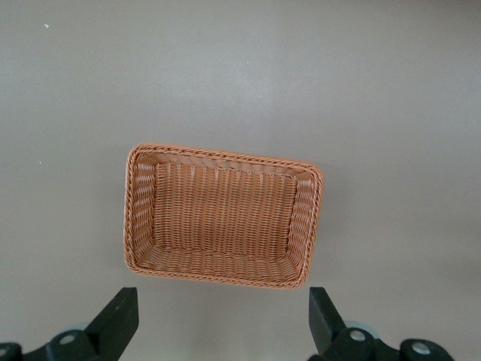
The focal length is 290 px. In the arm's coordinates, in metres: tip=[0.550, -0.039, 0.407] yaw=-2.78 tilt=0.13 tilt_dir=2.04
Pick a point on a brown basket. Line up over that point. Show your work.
Brown basket: pixel (214, 216)
Where the gripper would land: (234, 170)
Error right in the picture ≈ -0.041 m
Error up in the picture ≈ -0.089 m
Picture right, in the arm's axes = (cos(yaw), sin(yaw)) = (cos(-2.78), sin(-2.78)) = (-0.935, -0.354)
Picture up, in the arm's axes = (-sin(yaw), cos(yaw)) = (0.354, -0.935)
Move = error right · picture right + error up · picture up = -0.041 · (-0.935, -0.354) + (-0.089) · (0.354, -0.935) = (0.007, 0.098) m
Target = tip + move = (0.550, -0.039) + (0.007, 0.098) = (0.557, 0.059) m
Length of the move = √(0.007² + 0.098²) = 0.098 m
Lined up before moving (within 0.02 m)? 0.098 ≥ 0.02, so no
